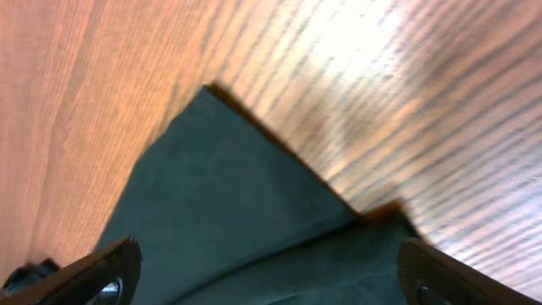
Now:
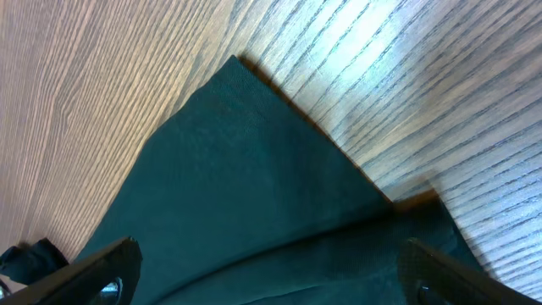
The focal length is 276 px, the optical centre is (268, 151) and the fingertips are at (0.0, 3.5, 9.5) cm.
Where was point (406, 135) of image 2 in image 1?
[366, 151]
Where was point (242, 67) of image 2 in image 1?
[213, 96]
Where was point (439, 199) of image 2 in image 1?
[399, 209]
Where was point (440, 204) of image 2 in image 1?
[401, 214]
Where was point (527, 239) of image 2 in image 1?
[482, 243]
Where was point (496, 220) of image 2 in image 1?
[453, 227]
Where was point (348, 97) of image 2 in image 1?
[311, 118]
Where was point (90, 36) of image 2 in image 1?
[79, 70]
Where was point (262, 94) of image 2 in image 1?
[233, 120]
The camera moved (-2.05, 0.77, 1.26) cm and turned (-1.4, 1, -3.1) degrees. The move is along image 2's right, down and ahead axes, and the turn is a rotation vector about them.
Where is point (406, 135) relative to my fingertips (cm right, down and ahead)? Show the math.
Same point in image 1: (366, 151)
Lens distortion: small
Without the rotation = (366, 151) rotated by (1.4, -1, 3.1) degrees = (361, 149)
Disparity in x = 361 - 406 = -45 px
Pixels from centre = 361 - 268 = 93 px
Depth = (focal length × move right - pixels from centre × move ahead) / disparity = (276 × (-2.05) - 93 × 1.26) / (-45) = (-565.8 - 117.18) / (-45) = -682.98 / (-45) = 15.2 cm
Right of the camera = (x - centre x) × depth / focal length = (406 - 268) × 15.2 / 276 = 7.6 cm
Down from the camera = (y - centre y) × depth / focal length = (135 - 151) × 15.2 / 276 = -0.9 cm
Offset = (right, down, depth) - fingertips = (7.6, -0.9, 15.2) - (0.0, 3.5, 9.5) = (7.6, -4.4, 5.7) cm
Would closing now pinch that exact spot? no
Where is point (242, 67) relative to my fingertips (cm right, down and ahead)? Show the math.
Same point in image 1: (213, 96)
Lens distortion: small
Without the rotation = (213, 96) rotated by (1.4, -1, 3.1) degrees = (211, 86)
Disparity in x = 211 - 242 = -31 px
Pixels from centre = 211 - 268 = -57 px
Depth = (focal length × move right - pixels from centre × move ahead) / disparity = (276 × (-2.05) - (-57) × 1.26) / (-31) = (-565.8 - (-71.82)) / (-31) = -493.98 / (-31) = 15.9 cm
Right of the camera = (x - centre x) × depth / focal length = (242 - 268) × 15.9 / 276 = -1.5 cm
Down from the camera = (y - centre y) × depth / focal length = (67 - 151) × 15.9 / 276 = -4.8 cm
Offset = (right, down, depth) - fingertips = (-1.5, -4.8, 15.9) - (0.0, 3.5, 9.5) = (-1.5, -8.3, 6.4) cm
Would closing now pinch that exact spot? no
